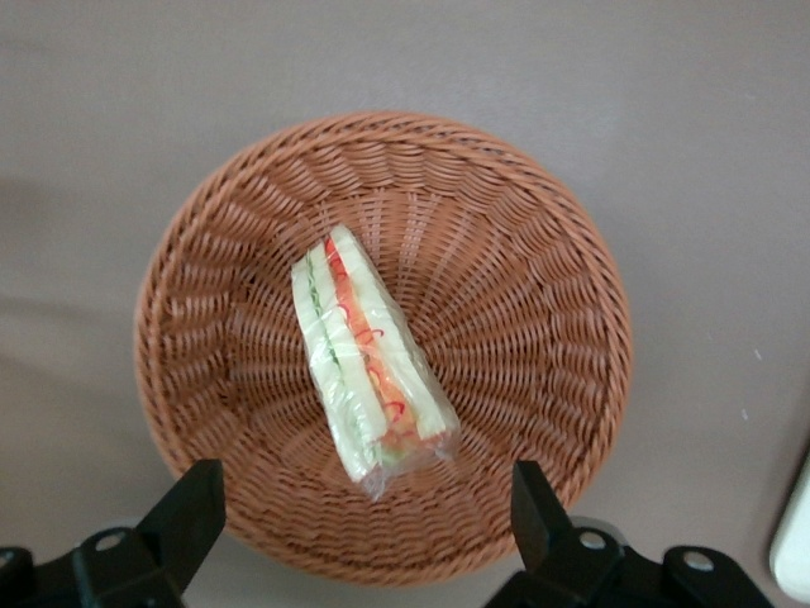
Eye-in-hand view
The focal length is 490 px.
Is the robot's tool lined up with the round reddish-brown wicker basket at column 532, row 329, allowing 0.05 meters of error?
no
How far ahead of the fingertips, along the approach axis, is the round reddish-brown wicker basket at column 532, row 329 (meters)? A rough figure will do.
0.17 meters
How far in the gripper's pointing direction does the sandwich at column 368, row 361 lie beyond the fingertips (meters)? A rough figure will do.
0.08 meters
